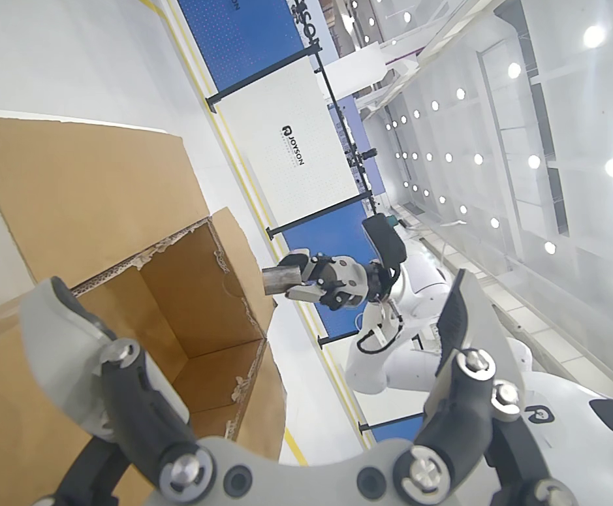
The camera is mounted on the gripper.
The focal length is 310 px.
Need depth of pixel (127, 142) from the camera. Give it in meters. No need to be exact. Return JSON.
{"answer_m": 0.31}
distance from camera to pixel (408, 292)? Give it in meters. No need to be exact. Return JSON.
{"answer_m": 0.48}
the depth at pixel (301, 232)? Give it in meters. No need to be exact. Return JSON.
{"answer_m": 3.31}
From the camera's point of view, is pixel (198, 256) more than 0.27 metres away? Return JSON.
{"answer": true}
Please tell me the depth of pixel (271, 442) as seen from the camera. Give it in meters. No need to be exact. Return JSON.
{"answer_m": 0.43}
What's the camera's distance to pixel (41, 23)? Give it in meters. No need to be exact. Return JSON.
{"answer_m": 1.29}
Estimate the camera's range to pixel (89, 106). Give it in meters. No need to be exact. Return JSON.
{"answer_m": 1.43}
